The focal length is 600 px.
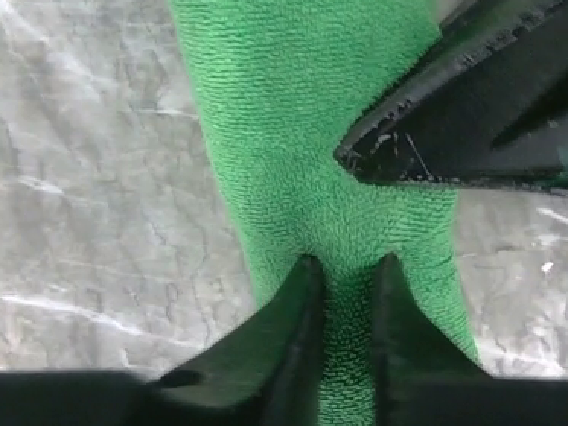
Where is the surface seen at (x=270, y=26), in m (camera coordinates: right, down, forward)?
(-0.003, -0.041, 0.130)

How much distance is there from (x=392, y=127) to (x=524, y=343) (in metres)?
0.123

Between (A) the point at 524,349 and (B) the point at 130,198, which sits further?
(A) the point at 524,349

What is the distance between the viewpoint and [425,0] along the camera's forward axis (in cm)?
13.6

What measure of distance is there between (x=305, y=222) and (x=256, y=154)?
0.020 m

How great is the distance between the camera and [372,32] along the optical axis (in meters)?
0.130

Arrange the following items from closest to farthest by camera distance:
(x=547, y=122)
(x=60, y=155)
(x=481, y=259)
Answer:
(x=547, y=122) < (x=60, y=155) < (x=481, y=259)

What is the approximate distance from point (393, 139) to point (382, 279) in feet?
0.099

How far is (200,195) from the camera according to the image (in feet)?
0.593

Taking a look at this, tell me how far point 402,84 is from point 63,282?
0.389ft

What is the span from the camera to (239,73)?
0.445 ft

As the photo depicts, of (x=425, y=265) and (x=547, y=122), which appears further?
(x=425, y=265)

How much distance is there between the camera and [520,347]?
0.685 feet

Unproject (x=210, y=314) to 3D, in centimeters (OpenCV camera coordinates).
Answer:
(-2.2, 3.2, 19.4)

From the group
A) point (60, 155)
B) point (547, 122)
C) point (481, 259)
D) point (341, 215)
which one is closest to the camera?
point (547, 122)

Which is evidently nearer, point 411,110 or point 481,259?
point 411,110

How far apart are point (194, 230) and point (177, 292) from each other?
21 mm

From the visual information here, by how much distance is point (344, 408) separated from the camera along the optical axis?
0.140 m

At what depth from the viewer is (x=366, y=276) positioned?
14.0cm

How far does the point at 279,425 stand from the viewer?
7.9 cm

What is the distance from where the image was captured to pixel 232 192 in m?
0.151

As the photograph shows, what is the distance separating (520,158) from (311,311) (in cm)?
5.4

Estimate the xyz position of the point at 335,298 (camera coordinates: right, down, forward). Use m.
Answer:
(0.012, 0.020, 0.140)
